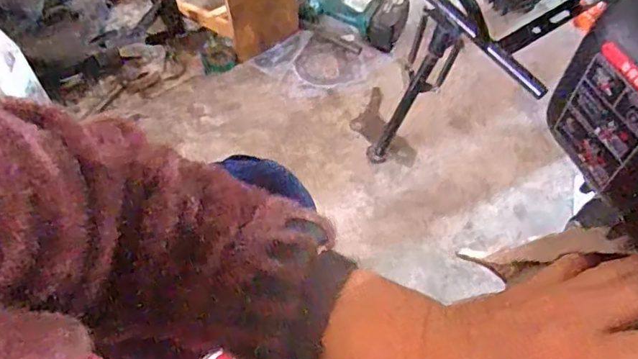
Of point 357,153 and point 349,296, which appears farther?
point 357,153

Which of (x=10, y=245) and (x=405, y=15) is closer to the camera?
(x=10, y=245)

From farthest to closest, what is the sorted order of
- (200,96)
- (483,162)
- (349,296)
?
1. (200,96)
2. (483,162)
3. (349,296)

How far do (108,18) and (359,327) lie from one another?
1220 mm

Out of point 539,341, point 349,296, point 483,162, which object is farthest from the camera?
point 483,162

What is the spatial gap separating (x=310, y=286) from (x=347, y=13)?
41.40 inches

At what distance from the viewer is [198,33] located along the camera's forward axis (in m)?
1.238

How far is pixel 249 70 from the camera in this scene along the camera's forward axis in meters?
1.203

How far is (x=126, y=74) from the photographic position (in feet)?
3.898

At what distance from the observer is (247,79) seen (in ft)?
3.909

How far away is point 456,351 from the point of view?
284 mm

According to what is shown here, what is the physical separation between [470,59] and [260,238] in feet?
3.189

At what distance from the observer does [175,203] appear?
302 mm

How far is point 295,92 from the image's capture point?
1176 mm

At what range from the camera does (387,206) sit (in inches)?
39.91

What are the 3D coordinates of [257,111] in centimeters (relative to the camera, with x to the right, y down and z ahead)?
(-12.7, -13.9, 112.3)

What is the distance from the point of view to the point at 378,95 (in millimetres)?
1180

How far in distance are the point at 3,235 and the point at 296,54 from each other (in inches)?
41.09

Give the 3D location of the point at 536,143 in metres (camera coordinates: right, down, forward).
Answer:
(0.434, -0.071, 1.080)

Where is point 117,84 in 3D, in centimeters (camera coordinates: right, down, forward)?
(-43.9, -20.6, 117.9)

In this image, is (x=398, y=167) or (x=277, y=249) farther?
(x=398, y=167)

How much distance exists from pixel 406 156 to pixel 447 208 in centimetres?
13.3

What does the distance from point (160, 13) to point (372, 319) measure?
1150mm
